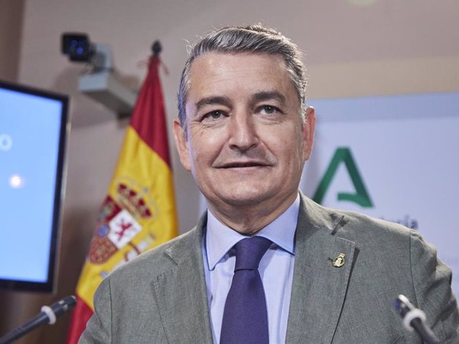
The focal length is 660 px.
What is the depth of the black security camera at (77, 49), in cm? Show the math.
Opposite edges: (60, 47), (94, 47)
Real span ~ 16.9 cm
Span in pixels = 94 - 60 = 34 px
Distance from the camera = focal length * real span / span in pixels = 660 * 16.9 / 34 = 328.1 cm
